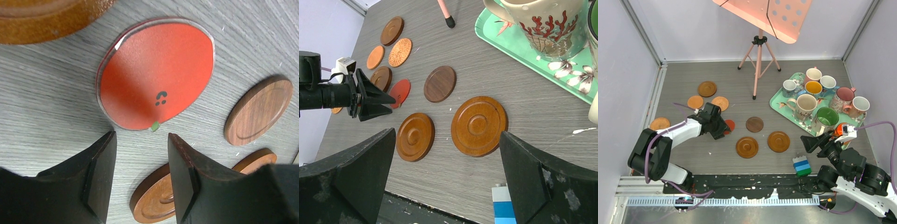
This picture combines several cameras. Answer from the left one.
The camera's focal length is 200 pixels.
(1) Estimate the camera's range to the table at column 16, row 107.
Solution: About 10.6 centimetres
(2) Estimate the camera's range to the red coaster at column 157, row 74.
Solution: About 13.2 centimetres
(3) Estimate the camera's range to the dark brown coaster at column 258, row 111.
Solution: About 21.8 centimetres
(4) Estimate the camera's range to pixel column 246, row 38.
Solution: About 15.3 centimetres
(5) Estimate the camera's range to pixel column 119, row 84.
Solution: About 12.3 centimetres
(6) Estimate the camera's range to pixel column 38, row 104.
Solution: About 11.0 centimetres
